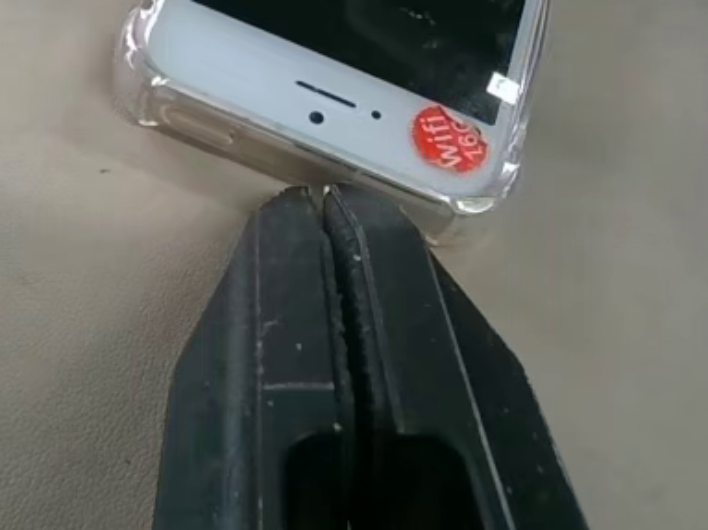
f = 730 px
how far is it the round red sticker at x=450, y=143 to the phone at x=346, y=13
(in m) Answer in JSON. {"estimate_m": 0.027}
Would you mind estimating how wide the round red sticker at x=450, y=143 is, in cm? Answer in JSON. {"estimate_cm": 1.1}
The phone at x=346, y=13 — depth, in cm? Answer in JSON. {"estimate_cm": 11.4}
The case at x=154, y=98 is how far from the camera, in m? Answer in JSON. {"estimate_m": 0.103}
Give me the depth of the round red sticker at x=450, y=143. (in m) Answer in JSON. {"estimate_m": 0.106}
